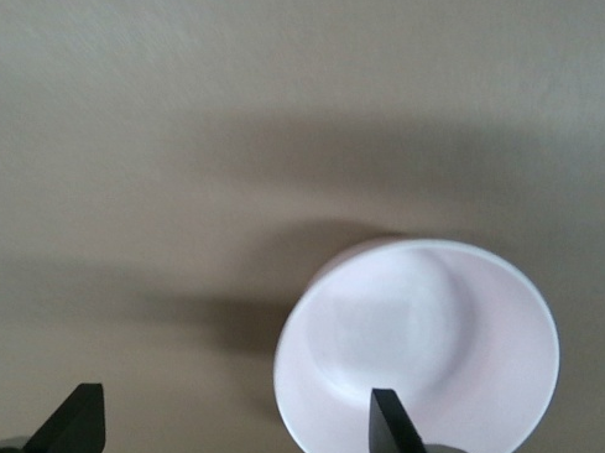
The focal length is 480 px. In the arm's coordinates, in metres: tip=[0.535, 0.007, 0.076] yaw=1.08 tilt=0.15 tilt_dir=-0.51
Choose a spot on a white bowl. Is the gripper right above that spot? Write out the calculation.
White bowl: pixel (434, 321)
Where the gripper would land: (247, 319)
Error right in the picture ≈ 0.094 m
Error up in the picture ≈ -0.001 m
Picture right, in the arm's axes = (cos(yaw), sin(yaw)) = (cos(1.08), sin(1.08)) = (0.471, 0.882)
Picture up, in the arm's axes = (-sin(yaw), cos(yaw)) = (-0.882, 0.471)
Move = error right × picture right + error up × picture up = 0.094 × (0.471, 0.882) + (-0.001) × (-0.882, 0.471) = (0.045, 0.082) m
New position = tip + move = (0.535, 0.007) + (0.045, 0.082) = (0.580, 0.089) m
Distance to move = √(0.045² + 0.082²) = 0.094 m
Lined up (within 0.02 m)? 0.094 ≥ 0.02, so no
